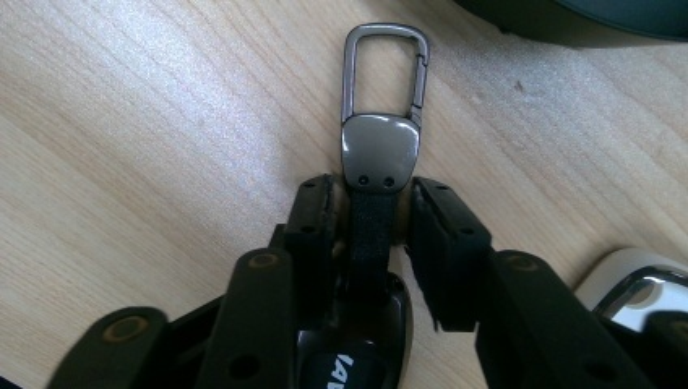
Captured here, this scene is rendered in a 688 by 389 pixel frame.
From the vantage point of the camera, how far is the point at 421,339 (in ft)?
0.412

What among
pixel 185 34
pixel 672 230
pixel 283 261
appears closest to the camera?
pixel 283 261

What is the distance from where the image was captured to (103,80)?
0.308ft

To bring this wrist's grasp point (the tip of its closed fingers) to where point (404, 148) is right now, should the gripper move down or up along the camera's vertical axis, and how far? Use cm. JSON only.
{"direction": "up", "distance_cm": 1.9}

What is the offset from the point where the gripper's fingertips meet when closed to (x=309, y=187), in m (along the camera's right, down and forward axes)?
(-0.018, -0.010, -0.021)

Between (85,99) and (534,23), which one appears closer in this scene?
(534,23)

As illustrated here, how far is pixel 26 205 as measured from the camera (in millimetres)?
107

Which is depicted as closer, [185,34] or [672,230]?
[185,34]

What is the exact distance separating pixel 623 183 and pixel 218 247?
0.413 ft

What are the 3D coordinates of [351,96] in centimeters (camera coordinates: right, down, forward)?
(0.2, -2.6, 9.3)

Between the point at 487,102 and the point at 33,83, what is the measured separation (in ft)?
0.405

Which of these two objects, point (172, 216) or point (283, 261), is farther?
point (172, 216)

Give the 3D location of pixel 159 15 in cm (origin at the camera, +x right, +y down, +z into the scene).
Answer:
(-4.6, -4.6, 8.9)

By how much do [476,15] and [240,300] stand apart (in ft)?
0.284

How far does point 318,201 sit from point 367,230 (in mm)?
16

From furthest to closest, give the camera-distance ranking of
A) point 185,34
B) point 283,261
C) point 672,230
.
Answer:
point 672,230 > point 185,34 > point 283,261

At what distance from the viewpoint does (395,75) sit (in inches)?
3.70

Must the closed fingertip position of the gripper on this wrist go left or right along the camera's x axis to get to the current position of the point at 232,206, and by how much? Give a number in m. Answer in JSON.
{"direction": "left", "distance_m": 0.042}

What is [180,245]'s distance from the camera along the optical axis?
0.112 m

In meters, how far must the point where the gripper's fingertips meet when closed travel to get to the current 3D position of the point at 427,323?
0.043

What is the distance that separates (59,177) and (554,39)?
0.140m

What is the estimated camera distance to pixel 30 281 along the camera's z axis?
0.117 meters

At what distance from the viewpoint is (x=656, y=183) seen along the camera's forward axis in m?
0.105

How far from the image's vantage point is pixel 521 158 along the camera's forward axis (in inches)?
4.02

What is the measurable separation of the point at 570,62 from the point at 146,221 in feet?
0.426

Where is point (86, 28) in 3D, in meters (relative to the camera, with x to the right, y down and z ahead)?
(-0.065, -0.043, 0.089)

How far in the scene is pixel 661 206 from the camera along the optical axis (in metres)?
0.108
